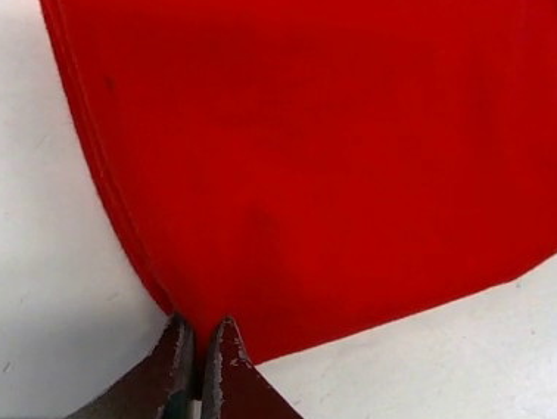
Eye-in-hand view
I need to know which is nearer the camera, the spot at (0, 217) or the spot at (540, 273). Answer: The spot at (0, 217) is closer to the camera.
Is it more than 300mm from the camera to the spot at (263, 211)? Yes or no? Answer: no
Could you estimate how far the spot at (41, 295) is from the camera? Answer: It's roughly 137mm from the lens.
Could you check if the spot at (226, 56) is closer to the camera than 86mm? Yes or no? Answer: no
